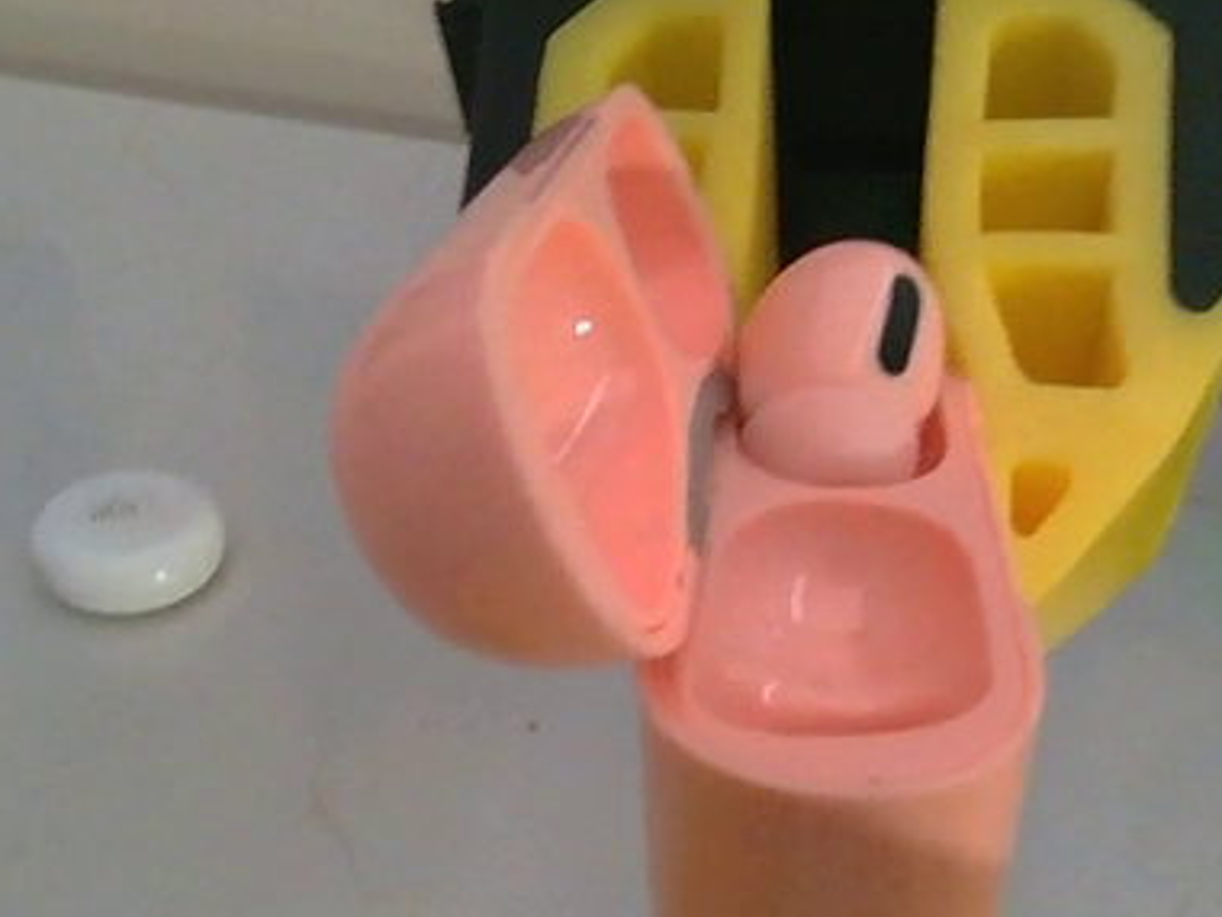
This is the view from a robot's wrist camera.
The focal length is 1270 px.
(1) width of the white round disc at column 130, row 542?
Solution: About 4.8 cm.
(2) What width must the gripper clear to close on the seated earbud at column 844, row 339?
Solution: About 1.5 cm.
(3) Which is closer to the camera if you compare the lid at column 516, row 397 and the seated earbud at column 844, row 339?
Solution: The lid.
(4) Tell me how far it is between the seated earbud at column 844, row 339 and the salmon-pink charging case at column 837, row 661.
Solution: About 2.5 cm.
